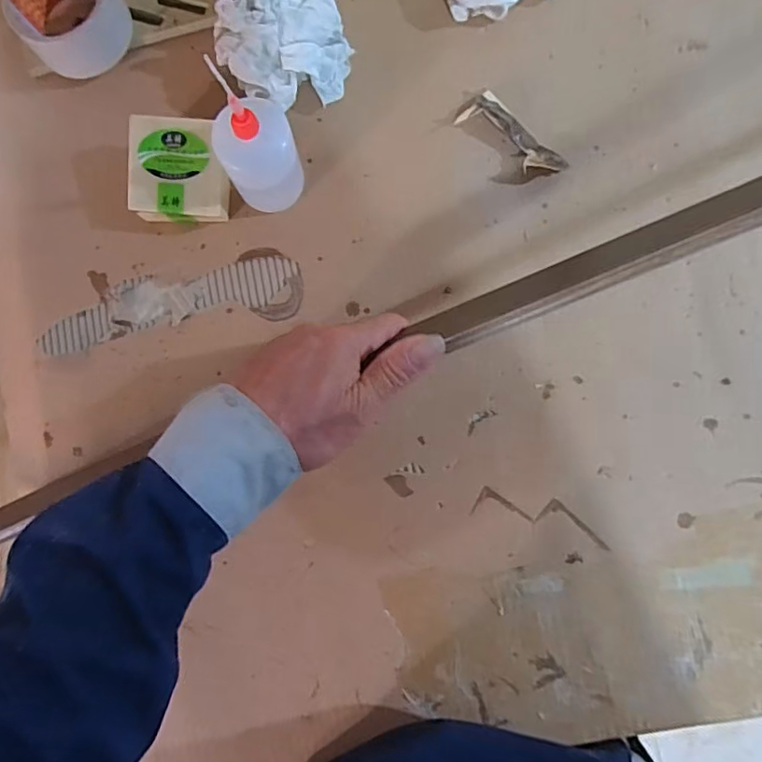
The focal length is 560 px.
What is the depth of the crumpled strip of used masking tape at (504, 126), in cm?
43.7
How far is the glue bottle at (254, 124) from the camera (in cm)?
39.4
